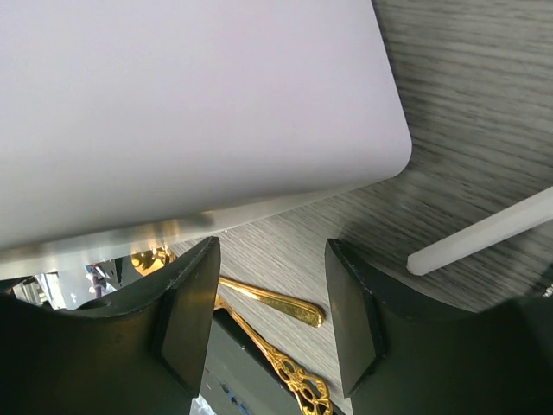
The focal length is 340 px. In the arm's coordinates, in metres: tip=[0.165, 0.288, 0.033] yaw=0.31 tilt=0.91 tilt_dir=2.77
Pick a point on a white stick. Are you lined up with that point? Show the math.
White stick: at (530, 212)
Spot straight below the gripper: (303, 234)
Offset right in the image ≈ 0.085 m
Offset up in the image ≈ 0.036 m
Image right, in the arm's axes = (cos(yaw), sin(yaw)) = (cos(0.31), sin(0.31)) = (0.952, 0.305)
Image up, in the arm's axes = (-sin(yaw), cos(yaw)) = (-0.305, 0.952)
Move = offset right × image right + offset up × image up = 0.085 × (0.952, 0.305) + 0.036 × (-0.305, 0.952) = (0.070, 0.060) m
Goal = tip + move = (0.165, 0.288) + (0.070, 0.060) = (0.235, 0.348) m
Length of the move = √(0.070² + 0.060²) = 0.092 m
Lined up (within 0.02 m)? 0.092 ≥ 0.02, so no
